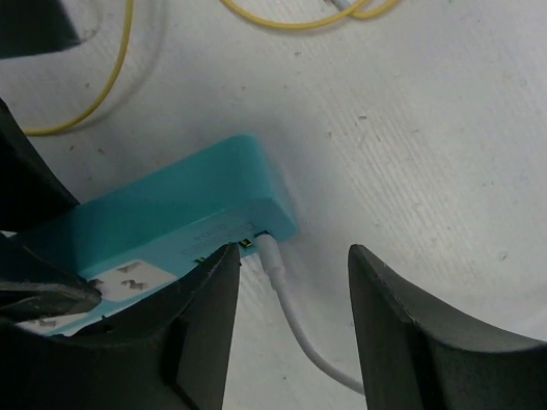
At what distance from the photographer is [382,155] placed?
20.0 cm

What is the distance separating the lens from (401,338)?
0.075 metres

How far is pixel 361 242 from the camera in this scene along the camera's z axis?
0.208m

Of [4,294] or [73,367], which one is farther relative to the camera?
[4,294]

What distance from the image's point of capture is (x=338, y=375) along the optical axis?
0.219m

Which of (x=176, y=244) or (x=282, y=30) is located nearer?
(x=176, y=244)

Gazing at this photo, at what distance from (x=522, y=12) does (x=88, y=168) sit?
0.742 feet

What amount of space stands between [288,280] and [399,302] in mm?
128

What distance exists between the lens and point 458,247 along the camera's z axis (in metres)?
0.203

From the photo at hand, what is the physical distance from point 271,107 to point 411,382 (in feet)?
0.513

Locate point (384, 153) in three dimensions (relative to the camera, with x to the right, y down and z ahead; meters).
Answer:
(0.055, -0.026, 0.200)

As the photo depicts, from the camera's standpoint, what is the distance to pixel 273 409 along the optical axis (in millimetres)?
229

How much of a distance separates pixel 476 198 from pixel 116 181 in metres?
0.184

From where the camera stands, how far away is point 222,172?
0.158 m

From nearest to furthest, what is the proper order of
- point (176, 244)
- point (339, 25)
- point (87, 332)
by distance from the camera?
1. point (87, 332)
2. point (176, 244)
3. point (339, 25)

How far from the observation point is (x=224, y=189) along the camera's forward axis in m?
0.155

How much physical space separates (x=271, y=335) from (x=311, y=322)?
0.077 feet

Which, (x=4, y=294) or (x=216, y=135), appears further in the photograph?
(x=216, y=135)

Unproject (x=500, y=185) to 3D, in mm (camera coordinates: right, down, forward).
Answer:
(113, -10, 196)

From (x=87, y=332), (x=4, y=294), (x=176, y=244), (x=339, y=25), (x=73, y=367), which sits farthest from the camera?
(x=339, y=25)

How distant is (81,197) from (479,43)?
0.214 metres

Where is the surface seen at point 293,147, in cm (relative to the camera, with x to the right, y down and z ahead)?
(1.0, -2.8, 20.4)

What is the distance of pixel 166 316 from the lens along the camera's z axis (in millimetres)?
84
